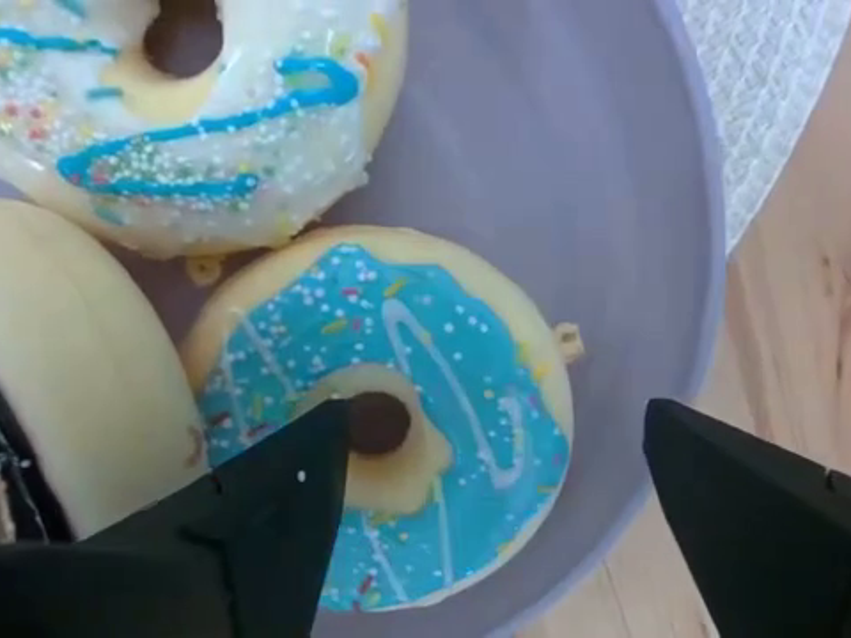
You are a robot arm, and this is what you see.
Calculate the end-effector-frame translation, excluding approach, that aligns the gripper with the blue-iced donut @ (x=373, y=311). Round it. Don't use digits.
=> left: two centimetres and up: two centimetres
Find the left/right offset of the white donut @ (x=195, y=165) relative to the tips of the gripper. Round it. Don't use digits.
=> left: five centimetres
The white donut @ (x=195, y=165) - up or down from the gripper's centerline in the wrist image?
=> up
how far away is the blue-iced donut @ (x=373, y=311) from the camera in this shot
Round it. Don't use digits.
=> ten centimetres
